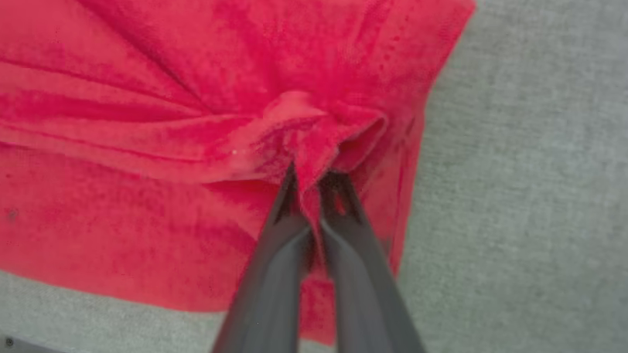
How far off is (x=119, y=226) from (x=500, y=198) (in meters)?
0.121

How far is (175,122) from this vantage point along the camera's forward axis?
0.106 metres

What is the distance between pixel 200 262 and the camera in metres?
0.126

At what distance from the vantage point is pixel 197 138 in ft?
0.347

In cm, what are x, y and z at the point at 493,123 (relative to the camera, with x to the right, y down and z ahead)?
(5.3, -1.6, 11.2)

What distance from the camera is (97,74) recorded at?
10.8 cm

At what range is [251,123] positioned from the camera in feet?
0.342

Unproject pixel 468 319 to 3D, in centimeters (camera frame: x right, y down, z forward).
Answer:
(4.9, 4.5, 12.4)

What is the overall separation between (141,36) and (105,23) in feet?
0.039

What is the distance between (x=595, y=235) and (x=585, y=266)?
0.034ft

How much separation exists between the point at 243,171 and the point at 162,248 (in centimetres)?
4.5

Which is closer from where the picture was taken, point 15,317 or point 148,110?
point 148,110

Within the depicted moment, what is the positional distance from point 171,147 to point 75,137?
0.030 meters

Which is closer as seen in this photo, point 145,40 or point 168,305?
point 145,40

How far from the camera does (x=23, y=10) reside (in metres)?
0.104

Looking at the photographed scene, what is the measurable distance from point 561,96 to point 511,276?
0.187 feet

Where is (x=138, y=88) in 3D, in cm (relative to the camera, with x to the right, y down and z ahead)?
(-5.1, -2.6, 10.9)

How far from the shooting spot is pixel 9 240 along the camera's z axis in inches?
5.06

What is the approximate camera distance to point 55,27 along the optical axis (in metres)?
0.105

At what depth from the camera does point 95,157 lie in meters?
0.110

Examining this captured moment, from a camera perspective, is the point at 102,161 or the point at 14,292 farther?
the point at 14,292
